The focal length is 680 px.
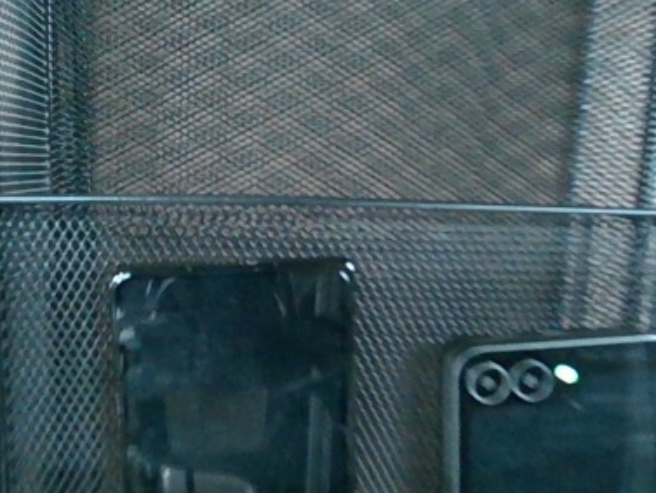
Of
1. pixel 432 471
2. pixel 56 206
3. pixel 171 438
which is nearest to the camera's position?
pixel 56 206

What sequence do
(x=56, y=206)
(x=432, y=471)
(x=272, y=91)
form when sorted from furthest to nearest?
(x=272, y=91), (x=432, y=471), (x=56, y=206)

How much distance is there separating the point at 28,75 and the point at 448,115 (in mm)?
195

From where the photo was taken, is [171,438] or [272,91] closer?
[171,438]

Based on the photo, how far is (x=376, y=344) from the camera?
206mm

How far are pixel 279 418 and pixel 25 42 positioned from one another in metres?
0.147

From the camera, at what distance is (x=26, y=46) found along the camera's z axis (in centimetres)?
22.0

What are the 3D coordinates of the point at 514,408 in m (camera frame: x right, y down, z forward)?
(0.056, 0.050, 0.207)

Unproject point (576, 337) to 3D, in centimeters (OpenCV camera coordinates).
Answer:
(7.5, 2.8, 21.0)

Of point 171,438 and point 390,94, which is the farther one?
point 390,94

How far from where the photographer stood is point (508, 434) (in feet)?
0.681

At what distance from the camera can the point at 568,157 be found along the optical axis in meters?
0.350

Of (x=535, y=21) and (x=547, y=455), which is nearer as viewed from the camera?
(x=547, y=455)

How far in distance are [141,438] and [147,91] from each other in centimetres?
17.9

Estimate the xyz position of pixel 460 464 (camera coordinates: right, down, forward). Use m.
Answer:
(0.041, 0.067, 0.207)

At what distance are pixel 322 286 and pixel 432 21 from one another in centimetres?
18.6

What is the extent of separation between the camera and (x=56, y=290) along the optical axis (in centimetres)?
19.2

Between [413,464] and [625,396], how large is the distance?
0.068 metres

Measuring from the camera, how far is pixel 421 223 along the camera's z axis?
204 millimetres

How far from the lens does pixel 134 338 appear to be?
0.190 metres

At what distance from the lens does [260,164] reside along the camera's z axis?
32.5 centimetres

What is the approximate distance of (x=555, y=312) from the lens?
0.219 meters

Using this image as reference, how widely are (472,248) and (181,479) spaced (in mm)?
112
